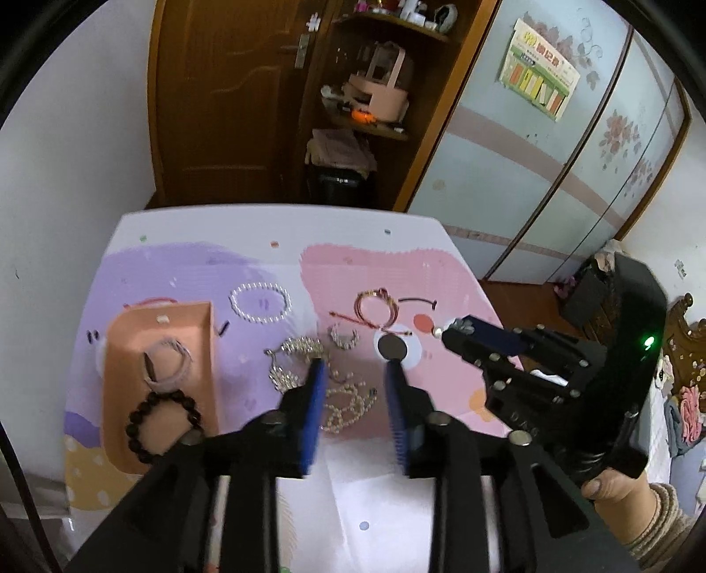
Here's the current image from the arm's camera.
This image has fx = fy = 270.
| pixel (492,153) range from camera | 85.6 centimetres |
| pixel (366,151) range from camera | 116.6 centimetres |
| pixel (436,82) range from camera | 65.3 centimetres |
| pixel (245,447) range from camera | 6.5 centimetres |
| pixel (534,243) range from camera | 136.8 centimetres |
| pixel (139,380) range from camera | 22.6 centimetres |
